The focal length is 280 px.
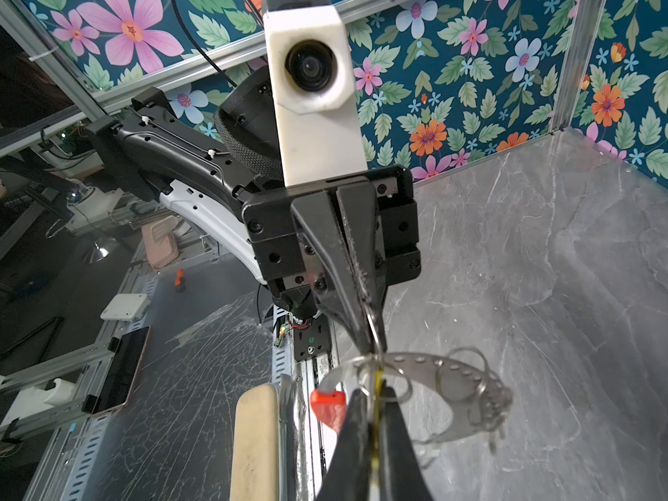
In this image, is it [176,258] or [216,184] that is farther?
[176,258]

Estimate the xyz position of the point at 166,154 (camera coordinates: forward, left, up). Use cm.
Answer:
(33.9, 18.3, 10.1)

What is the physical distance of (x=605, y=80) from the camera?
554 mm

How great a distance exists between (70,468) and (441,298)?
2.387 ft

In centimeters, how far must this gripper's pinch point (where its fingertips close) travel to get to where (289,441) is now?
44.2

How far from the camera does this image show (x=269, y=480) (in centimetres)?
40.6

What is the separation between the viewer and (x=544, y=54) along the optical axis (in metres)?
0.600

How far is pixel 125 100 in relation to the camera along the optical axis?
1.906 ft

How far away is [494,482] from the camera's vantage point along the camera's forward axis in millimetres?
345

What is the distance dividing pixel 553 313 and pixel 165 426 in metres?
0.702

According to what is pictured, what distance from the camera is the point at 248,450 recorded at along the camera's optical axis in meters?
0.438

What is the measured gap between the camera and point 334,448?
0.069 metres

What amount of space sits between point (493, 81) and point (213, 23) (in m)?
0.616

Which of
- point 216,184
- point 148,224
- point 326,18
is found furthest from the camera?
point 148,224

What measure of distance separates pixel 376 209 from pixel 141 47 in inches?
24.82

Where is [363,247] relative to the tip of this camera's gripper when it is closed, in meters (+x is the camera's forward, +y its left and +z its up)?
(0.032, -0.002, 0.049)

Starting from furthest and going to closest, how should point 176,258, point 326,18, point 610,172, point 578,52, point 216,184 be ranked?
point 176,258
point 578,52
point 610,172
point 216,184
point 326,18

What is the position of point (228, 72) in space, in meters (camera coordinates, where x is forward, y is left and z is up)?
(0.578, 0.203, 0.329)

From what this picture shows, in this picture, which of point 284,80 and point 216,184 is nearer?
point 284,80

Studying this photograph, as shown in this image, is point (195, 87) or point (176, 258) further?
point (176, 258)

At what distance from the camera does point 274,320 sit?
0.613 meters

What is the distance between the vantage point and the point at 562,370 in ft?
1.246

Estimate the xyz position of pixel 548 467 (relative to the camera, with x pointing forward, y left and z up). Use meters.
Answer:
(0.331, -0.272, -0.259)

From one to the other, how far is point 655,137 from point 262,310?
886 mm

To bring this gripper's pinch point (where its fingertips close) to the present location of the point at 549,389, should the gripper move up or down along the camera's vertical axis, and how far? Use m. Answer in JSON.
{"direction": "down", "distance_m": 0.142}

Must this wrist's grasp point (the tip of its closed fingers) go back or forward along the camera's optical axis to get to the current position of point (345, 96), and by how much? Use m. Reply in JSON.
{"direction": "forward", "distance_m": 0.032}

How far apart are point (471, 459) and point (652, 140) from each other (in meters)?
0.681
